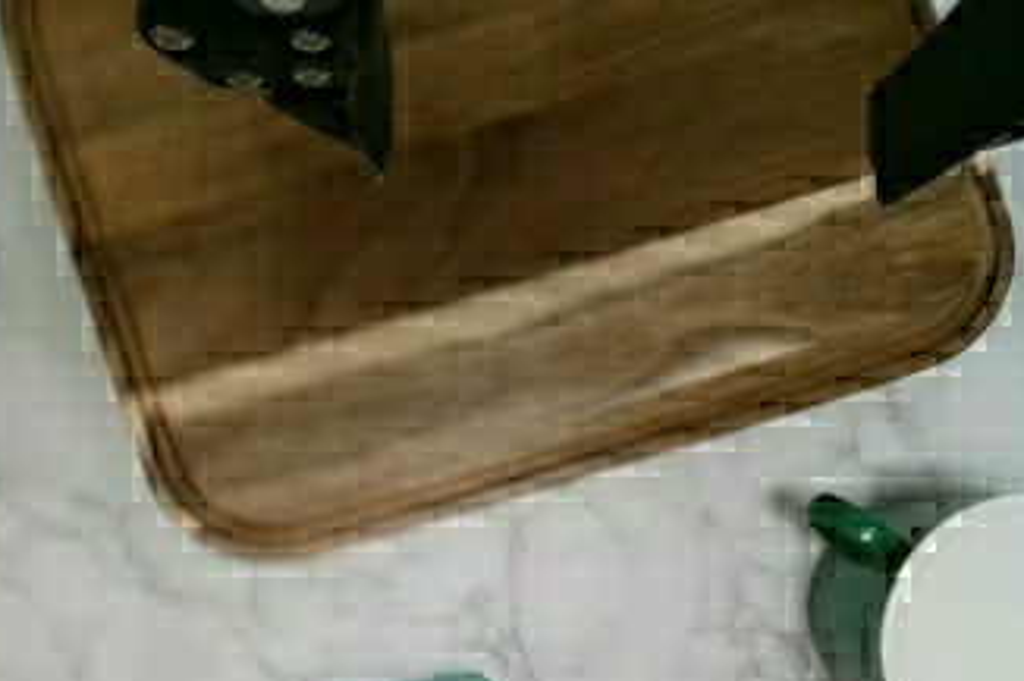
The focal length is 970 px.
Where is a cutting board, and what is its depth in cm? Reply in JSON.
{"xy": [510, 296], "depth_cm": 41.8}
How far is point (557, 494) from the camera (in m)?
0.43
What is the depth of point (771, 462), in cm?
43.1
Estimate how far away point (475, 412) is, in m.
0.41
